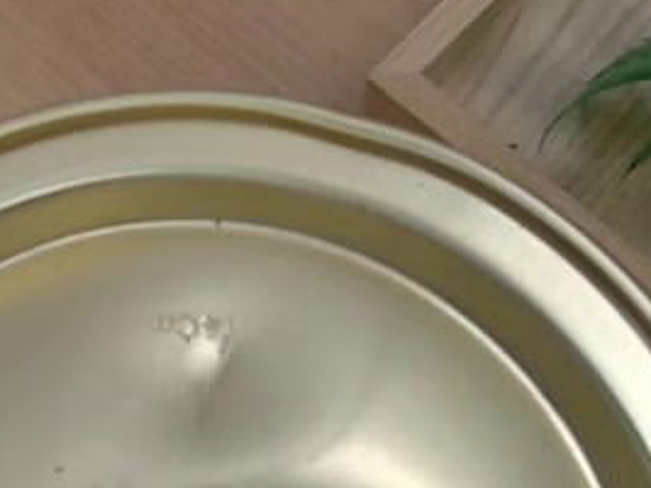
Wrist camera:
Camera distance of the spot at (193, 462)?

I'd estimate 13.6 centimetres.

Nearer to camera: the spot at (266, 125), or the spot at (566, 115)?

The spot at (266, 125), by the look of it.

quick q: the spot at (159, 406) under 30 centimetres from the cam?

Yes.

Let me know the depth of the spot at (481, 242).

It's about 14.1 centimetres away.

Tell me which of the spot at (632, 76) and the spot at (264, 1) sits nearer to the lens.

the spot at (632, 76)

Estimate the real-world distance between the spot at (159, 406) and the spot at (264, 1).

approx 13.1 centimetres

